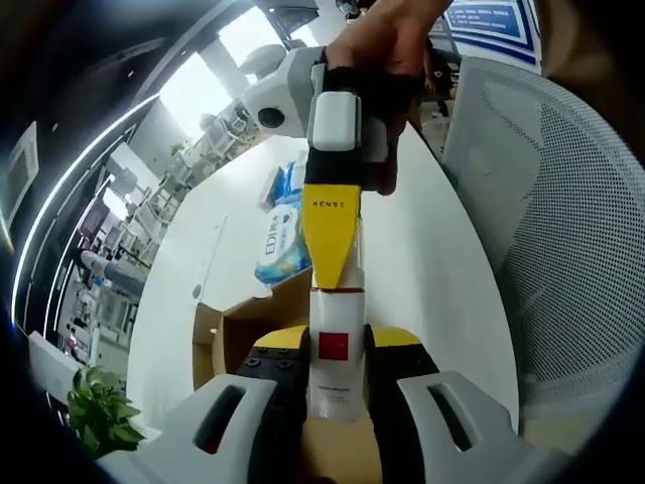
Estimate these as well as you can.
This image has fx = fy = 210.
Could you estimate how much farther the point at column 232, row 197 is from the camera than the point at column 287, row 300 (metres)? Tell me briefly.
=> Approximately 0.403 m.
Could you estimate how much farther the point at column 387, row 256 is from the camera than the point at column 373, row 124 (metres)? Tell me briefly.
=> Approximately 0.186 m.
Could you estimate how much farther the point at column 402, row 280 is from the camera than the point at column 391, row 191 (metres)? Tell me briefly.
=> Approximately 0.105 m.
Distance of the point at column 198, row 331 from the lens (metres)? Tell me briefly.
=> Roughly 0.274 m from the viewpoint.
